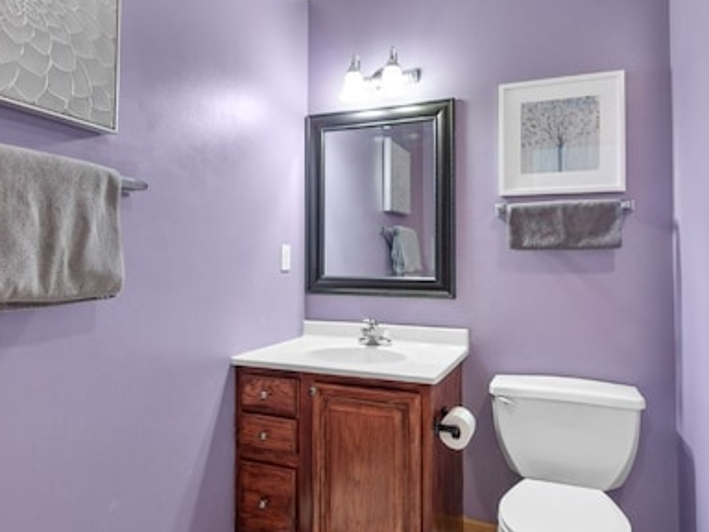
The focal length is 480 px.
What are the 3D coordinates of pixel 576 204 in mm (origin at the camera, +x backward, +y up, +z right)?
(-1862, 241, 872)

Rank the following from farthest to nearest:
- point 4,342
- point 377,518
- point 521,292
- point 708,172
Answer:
1. point 521,292
2. point 377,518
3. point 708,172
4. point 4,342

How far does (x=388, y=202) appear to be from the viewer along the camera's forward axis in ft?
7.29

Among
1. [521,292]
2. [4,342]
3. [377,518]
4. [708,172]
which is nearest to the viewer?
[4,342]

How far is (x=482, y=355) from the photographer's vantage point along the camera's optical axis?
2.05 metres

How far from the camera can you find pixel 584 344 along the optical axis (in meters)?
1.89

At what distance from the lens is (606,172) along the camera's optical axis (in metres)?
1.88

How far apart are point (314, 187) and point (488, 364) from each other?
3.83 ft

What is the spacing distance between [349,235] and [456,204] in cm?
53

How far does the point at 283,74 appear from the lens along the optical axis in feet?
7.29

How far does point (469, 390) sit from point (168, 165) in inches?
58.9

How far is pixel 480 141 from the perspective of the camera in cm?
209

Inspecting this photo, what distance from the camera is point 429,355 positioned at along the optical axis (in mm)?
1913

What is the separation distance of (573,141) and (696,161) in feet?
1.77

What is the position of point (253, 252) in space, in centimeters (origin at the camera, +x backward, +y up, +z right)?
(-203, 6, -42)

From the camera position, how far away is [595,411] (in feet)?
5.41

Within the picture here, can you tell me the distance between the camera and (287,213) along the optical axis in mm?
2261

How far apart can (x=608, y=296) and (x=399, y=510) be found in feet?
3.74

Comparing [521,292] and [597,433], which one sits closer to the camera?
[597,433]

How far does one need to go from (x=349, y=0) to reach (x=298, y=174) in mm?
879

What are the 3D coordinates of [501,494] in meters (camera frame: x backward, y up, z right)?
(-2.01, -0.98, 0.63)

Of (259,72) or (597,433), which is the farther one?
(259,72)

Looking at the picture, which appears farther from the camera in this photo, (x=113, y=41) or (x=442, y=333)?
(x=442, y=333)
